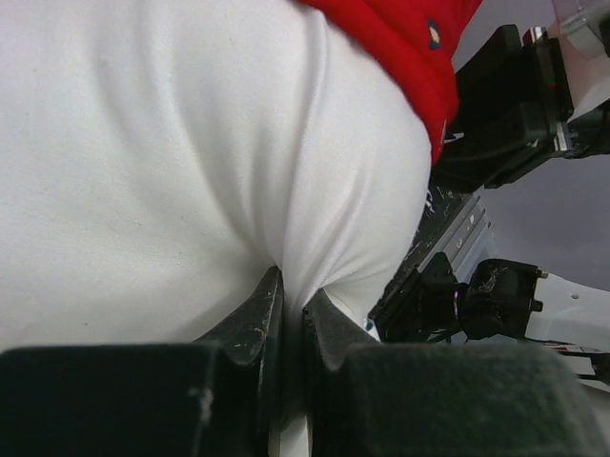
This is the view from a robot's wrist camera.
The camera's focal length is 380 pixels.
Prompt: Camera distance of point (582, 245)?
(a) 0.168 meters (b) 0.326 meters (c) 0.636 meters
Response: (c) 0.636 meters

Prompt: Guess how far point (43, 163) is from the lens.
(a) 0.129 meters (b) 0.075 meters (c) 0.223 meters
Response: (a) 0.129 meters

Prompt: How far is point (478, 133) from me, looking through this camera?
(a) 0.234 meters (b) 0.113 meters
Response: (a) 0.234 meters

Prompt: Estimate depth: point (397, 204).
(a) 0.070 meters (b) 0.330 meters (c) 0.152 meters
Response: (c) 0.152 meters

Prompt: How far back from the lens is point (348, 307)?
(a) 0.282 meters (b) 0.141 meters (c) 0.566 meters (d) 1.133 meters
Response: (b) 0.141 meters

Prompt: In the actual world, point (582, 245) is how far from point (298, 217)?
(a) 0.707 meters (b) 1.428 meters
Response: (a) 0.707 meters

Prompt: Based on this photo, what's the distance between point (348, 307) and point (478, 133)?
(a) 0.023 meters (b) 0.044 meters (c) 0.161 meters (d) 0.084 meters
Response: (c) 0.161 meters

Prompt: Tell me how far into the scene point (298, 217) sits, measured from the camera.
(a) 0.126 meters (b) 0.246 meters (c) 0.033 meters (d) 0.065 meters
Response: (a) 0.126 meters

